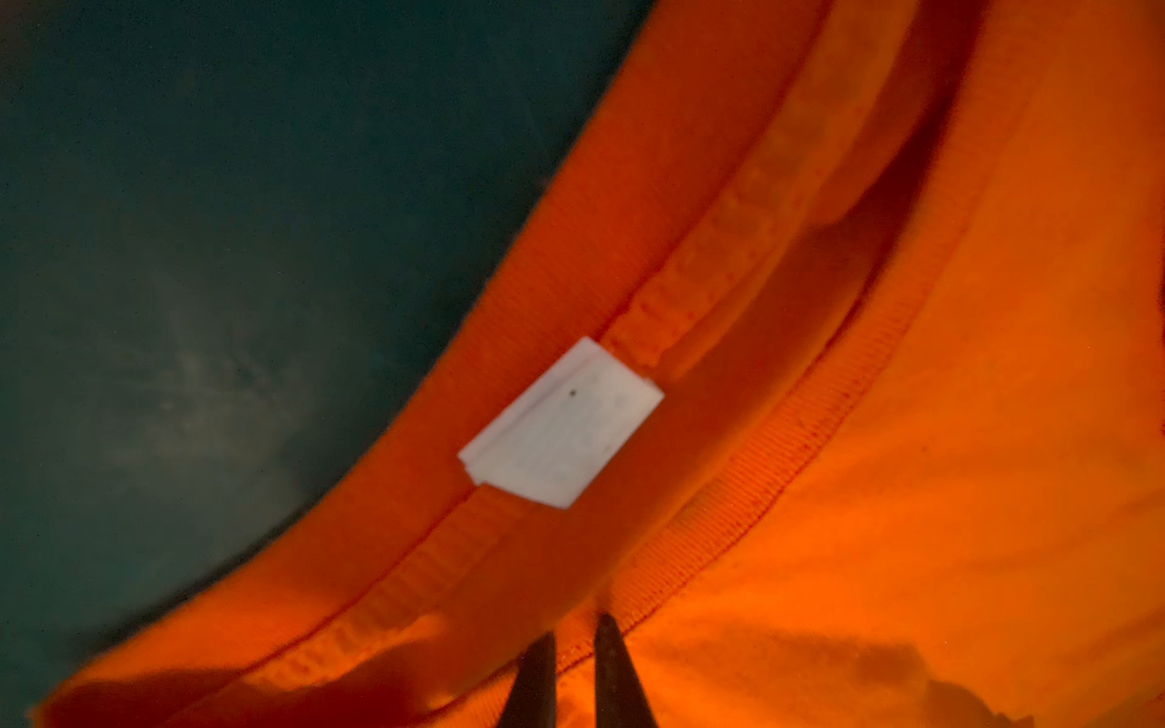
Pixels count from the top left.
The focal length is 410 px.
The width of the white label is 0.029 meters.
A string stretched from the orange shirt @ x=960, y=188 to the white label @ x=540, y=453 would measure 0.078 meters.
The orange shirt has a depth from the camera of 0.064 meters.
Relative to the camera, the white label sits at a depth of 0.070 meters.
